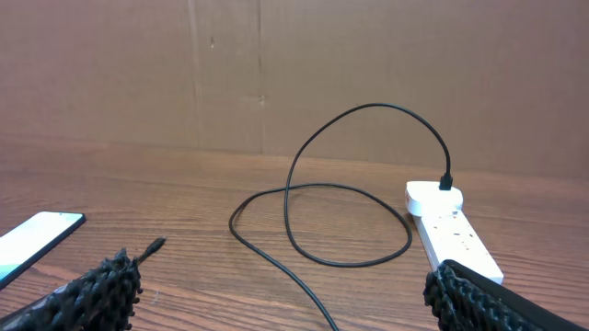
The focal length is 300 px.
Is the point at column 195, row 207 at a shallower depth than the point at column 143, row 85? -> yes
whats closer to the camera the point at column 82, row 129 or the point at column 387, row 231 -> the point at column 387, row 231
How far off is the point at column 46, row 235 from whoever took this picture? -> 387 mm
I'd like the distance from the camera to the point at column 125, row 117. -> 689 mm
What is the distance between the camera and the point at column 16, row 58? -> 683 mm
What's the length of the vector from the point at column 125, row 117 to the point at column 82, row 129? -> 131 mm
